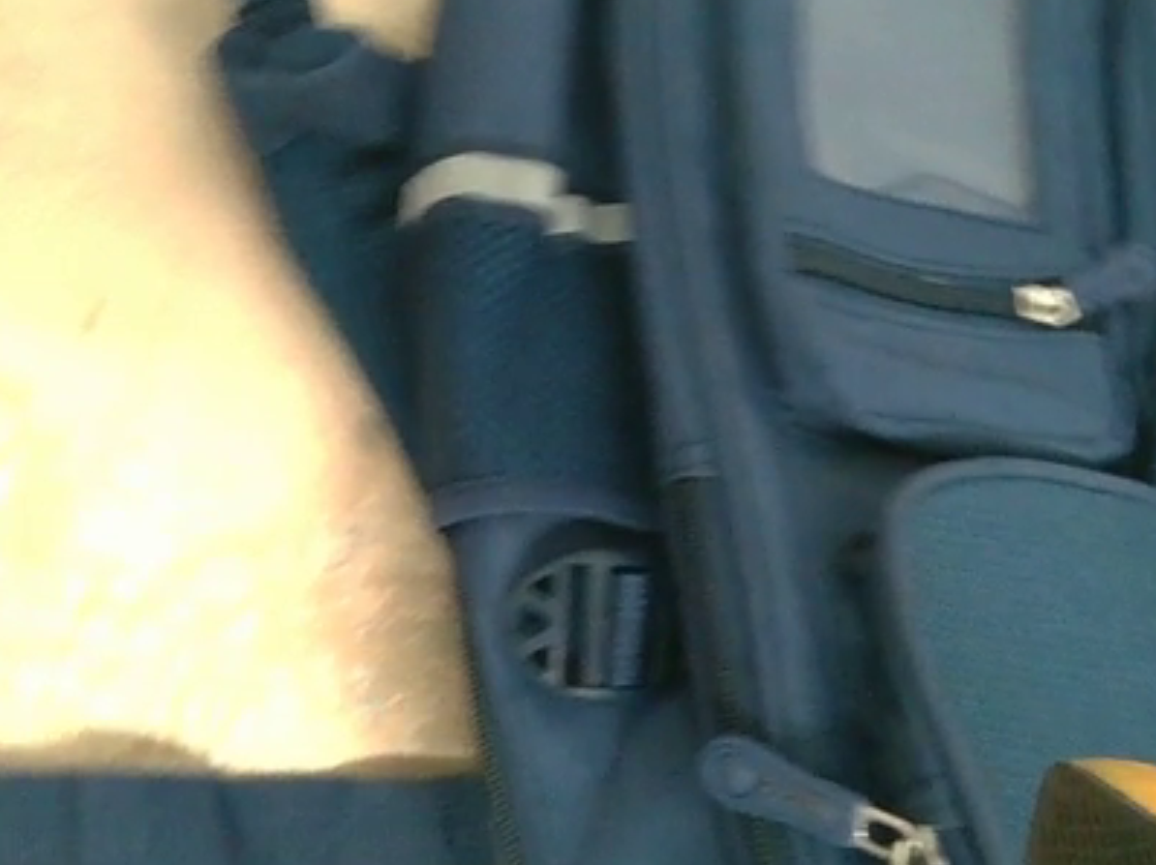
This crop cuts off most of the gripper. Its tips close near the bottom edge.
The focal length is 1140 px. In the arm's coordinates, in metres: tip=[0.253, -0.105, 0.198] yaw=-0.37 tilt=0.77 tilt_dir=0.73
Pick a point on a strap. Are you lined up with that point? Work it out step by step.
Strap: pixel (149, 825)
Where the gripper would land if lowered vertically: (180, 724)
Error right in the picture ~ -0.006 m
Error up in the picture ~ -0.021 m
Picture right, in the arm's axes = (cos(yaw), sin(yaw)) = (cos(-0.37), sin(-0.37)) = (0.932, -0.362)
Picture up, in the arm's axes = (-sin(yaw), cos(yaw)) = (0.362, 0.932)
Move = error right * picture right + error up * picture up = -0.006 * (0.932, -0.362) + (-0.021) * (0.362, 0.932) = (-0.013, -0.017) m
New position = tip + move = (0.253, -0.105) + (-0.013, -0.017) = (0.240, -0.122) m
Length of the move = sqrt((-0.013)**2 + (-0.017)**2) = 0.021 m
Lined up (within 0.02 m)? 0.021 >= 0.02, so no
